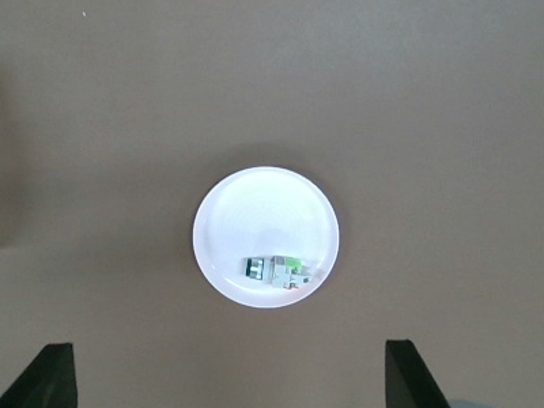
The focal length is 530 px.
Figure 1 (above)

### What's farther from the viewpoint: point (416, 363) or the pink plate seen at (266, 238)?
pink plate seen at (266, 238)

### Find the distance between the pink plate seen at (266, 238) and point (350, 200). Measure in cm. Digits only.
11.8

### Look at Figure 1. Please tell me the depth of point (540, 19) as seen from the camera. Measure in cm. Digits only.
62.1

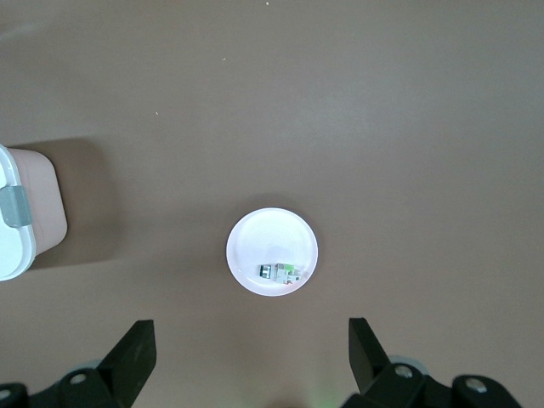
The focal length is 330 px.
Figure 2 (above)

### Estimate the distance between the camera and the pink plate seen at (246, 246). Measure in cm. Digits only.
67.4

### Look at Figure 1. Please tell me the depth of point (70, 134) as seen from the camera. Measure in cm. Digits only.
65.8

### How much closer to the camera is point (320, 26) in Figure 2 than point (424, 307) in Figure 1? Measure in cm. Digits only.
9.7

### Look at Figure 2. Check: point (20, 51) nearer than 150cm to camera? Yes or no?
yes

